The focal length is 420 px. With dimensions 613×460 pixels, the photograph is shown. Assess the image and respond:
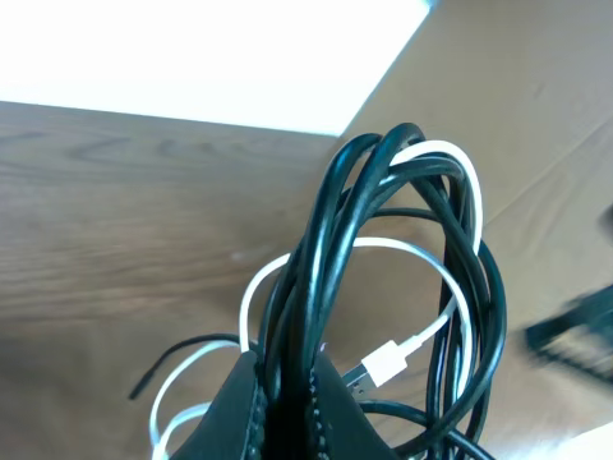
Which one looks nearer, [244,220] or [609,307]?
[609,307]

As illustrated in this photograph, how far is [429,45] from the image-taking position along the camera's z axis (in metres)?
0.917

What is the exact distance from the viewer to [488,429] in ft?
2.070

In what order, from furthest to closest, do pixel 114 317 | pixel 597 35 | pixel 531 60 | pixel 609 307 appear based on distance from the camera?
1. pixel 531 60
2. pixel 597 35
3. pixel 114 317
4. pixel 609 307

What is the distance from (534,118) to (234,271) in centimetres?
63.6

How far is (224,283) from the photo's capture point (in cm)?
53.3

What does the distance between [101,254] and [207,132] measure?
0.368 meters

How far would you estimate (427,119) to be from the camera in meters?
0.937

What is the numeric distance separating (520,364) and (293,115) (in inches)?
27.14

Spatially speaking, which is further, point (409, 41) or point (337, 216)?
point (409, 41)

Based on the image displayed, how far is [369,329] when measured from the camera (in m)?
0.635

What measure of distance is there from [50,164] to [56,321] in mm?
224

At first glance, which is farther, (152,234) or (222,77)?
(222,77)

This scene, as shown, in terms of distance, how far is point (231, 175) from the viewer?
2.320 feet

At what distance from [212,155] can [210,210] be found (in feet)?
0.477

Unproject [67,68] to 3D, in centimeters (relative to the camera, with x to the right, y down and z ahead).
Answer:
(-33.9, -22.9, 56.6)

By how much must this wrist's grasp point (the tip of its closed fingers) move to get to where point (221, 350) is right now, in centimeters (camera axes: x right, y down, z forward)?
(-9.1, 10.2, 36.9)

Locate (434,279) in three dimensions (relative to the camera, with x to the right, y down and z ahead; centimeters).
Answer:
(26.0, 10.1, 86.0)

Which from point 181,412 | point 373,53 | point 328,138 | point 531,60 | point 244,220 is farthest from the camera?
point 328,138

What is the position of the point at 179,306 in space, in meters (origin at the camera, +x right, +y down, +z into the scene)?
(-0.147, 0.088, 0.471)

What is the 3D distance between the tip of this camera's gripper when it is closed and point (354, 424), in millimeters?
34

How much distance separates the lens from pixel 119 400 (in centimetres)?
36.6

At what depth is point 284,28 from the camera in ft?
2.402

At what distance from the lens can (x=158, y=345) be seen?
424mm

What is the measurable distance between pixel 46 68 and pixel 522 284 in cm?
90.5

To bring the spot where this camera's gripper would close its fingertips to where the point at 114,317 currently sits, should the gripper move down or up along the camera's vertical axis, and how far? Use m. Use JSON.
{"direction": "down", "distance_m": 0.056}

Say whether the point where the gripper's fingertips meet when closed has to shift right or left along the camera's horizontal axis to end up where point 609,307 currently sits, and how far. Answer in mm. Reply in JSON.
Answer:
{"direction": "right", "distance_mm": 148}
